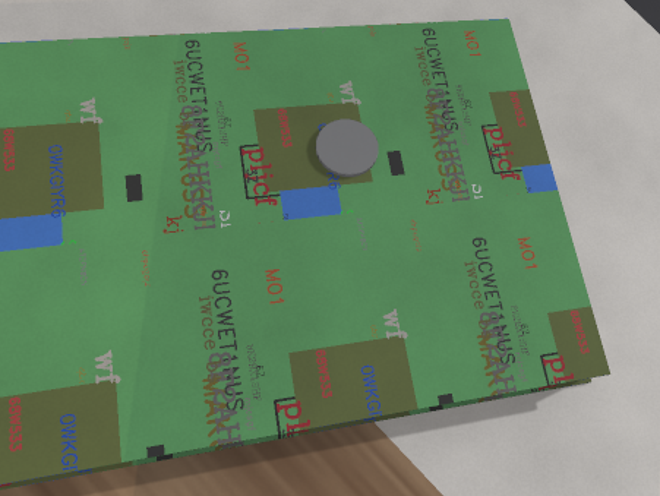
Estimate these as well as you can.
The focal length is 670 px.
Looking at this photo, would you say the spot at pixel (253,46) is nearer to the camera than the spot at pixel (224,410)? Answer: no
Looking at this photo, would you say the book at (217,248) is nearer to the camera than the spot at pixel (502,65)? Answer: yes
Looking at this photo, would you say the spot at pixel (56,327) is nearer to the camera than the spot at pixel (245,82)? Answer: yes
Can you measure the spot at pixel (253,46) to the coin at (347,148)? Tell me briefly. Answer: Around 1.9 inches.
How far do you reckon the spot at pixel (245,82) is from the book at (217,248)? Tell me briefly. Answer: 2.3 inches or so.
How far is the coin at (347,148) from me, looking through this camera? Tell me briefly. Answer: Maybe 8.5 inches.
Estimate how far from the lens the spot at pixel (546,275) is. Answer in a sentence. Answer: Its depth is about 8.1 inches.
